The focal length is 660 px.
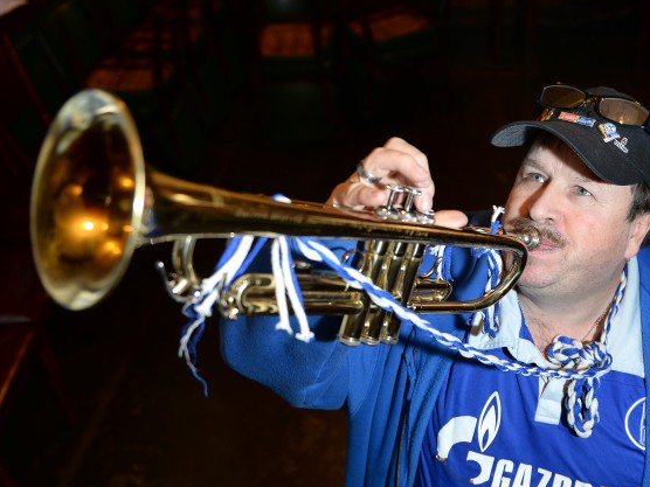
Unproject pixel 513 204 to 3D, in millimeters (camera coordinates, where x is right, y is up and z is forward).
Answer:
(435, 89, 1486)

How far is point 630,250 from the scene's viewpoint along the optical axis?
58.6 inches

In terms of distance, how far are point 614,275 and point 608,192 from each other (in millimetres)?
211

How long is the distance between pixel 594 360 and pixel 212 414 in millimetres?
2306

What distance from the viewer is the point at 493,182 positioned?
4.60 meters

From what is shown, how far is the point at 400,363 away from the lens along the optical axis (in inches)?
62.2

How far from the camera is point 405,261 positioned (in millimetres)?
1149

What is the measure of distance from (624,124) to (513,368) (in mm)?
593

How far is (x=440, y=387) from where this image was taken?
148 centimetres

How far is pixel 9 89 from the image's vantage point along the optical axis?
381 centimetres

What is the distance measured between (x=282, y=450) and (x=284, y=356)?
6.29ft

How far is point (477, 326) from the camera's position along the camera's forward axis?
1485 mm

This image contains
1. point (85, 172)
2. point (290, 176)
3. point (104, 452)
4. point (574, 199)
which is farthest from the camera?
point (290, 176)

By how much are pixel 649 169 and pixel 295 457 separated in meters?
2.20

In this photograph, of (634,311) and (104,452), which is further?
(104,452)

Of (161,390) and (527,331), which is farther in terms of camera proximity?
(161,390)

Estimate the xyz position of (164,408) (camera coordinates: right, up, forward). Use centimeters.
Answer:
(-81, -83, 337)

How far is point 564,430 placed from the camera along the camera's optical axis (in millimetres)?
1419

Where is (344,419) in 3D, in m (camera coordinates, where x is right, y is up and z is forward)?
(0.09, -0.86, 3.16)

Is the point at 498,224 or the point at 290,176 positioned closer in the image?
the point at 498,224

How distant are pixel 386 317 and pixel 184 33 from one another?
436 cm

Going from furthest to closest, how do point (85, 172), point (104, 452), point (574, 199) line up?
point (104, 452)
point (574, 199)
point (85, 172)

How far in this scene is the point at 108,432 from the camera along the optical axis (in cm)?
328
